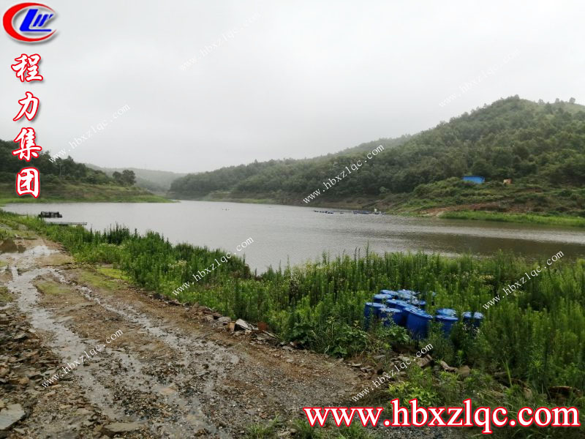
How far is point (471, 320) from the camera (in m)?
6.230
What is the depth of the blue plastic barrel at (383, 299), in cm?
735.2
